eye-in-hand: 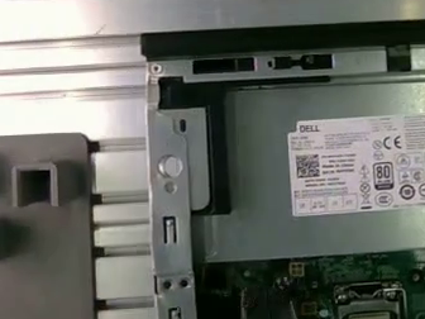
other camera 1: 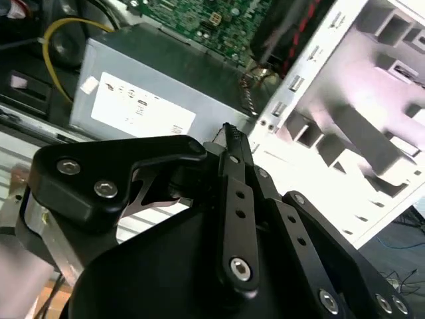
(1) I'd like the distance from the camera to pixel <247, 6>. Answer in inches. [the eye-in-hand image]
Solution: 14.7 inches
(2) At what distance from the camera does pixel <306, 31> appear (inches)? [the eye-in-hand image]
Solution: 8.3 inches
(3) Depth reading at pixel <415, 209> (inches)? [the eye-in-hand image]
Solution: 8.9 inches
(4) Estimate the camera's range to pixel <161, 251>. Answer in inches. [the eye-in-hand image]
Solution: 8.5 inches
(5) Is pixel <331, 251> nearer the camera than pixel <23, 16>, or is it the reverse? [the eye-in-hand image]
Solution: pixel <331, 251>
